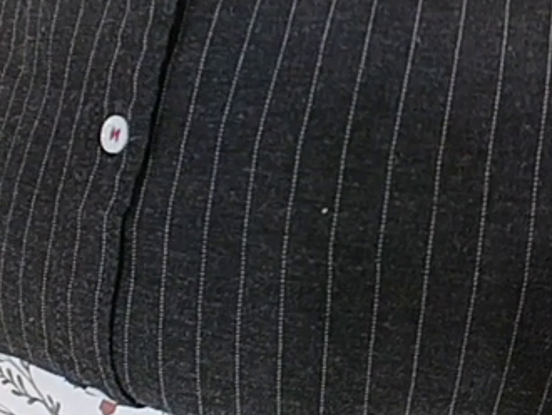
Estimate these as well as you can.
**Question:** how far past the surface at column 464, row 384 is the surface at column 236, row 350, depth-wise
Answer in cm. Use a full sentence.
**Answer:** The distance from the camera to the surface at column 236, row 350 minus the distance to the surface at column 464, row 384 comes out to 2.2 centimetres.

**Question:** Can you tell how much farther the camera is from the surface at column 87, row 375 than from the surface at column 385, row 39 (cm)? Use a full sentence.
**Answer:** The extra depth of the surface at column 87, row 375 over the surface at column 385, row 39 is 3.4 centimetres.

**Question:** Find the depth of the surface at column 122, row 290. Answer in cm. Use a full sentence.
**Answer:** The distance from the camera to the surface at column 122, row 290 is 17.2 centimetres.

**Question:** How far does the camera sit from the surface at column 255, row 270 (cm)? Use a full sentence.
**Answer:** From the lens, the surface at column 255, row 270 is about 15.7 centimetres away.

